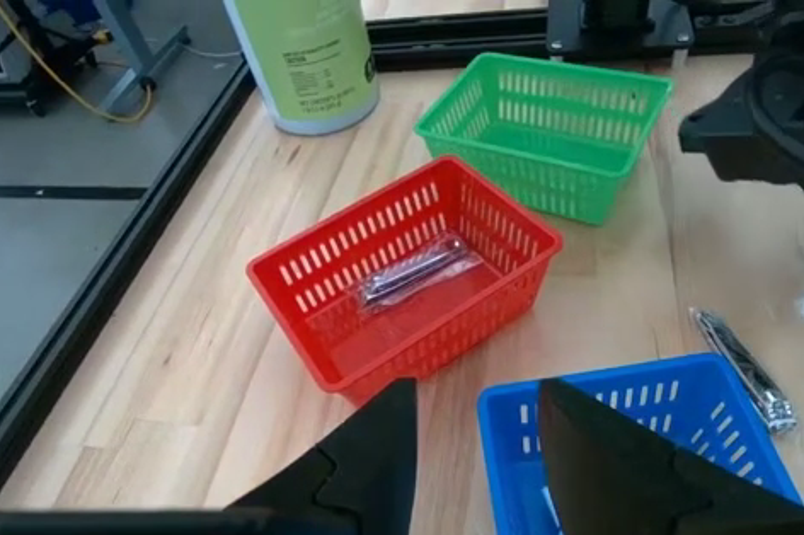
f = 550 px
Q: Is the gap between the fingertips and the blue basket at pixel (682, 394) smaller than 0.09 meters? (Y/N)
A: N.
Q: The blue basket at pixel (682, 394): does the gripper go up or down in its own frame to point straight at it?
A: You'd move down.
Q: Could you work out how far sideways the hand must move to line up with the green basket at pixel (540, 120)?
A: Probably 7.8 centimeters right.
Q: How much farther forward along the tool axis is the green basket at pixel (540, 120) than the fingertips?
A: 37.5 centimeters along the approach axis.
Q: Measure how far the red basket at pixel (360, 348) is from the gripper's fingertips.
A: 23.9 centimeters away.
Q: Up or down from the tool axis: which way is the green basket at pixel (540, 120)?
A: You'd move up.
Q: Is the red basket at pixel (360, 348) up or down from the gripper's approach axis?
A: It's down.
